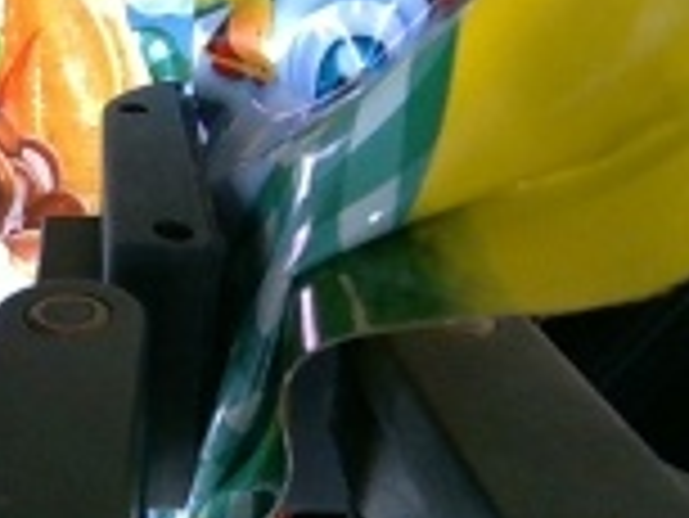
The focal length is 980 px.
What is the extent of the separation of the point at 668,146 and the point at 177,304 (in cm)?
4.3

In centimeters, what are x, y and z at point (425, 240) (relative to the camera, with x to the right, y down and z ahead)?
(0.6, -0.1, 7.5)

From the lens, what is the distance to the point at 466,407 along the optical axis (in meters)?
0.074

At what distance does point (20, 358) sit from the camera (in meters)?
0.072

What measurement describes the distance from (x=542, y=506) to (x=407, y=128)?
0.089ft

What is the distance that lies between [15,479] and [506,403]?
0.035 metres

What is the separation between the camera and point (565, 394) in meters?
0.076

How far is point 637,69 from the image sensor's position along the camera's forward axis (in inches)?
2.65

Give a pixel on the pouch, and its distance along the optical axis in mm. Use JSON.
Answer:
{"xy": [538, 38], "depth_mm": 69}

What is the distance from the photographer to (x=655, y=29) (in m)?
0.066

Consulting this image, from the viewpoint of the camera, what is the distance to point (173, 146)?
0.368 feet

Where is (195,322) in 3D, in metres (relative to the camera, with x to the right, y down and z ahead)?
(-0.014, 0.006, 0.090)

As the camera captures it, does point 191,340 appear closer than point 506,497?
No

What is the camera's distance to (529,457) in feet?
0.228

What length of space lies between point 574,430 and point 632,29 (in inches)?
1.07

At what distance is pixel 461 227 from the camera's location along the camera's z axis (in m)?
0.074
